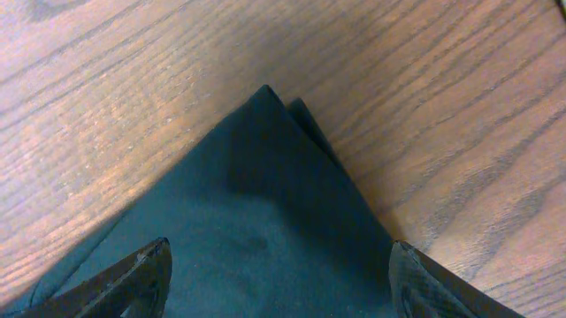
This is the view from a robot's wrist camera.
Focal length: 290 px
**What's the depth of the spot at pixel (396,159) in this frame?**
I'd estimate 13.6 centimeters.

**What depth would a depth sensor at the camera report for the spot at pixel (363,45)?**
Maybe 14.1 centimeters.

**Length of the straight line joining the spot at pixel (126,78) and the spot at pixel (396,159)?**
Looks like 15.7 centimeters.

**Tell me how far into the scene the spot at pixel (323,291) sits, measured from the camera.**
I'd say 13.9 centimeters.

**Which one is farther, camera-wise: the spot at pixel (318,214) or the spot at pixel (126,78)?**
The spot at pixel (126,78) is further away.

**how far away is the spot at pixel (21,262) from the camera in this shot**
I'd estimate 18.2 centimeters.

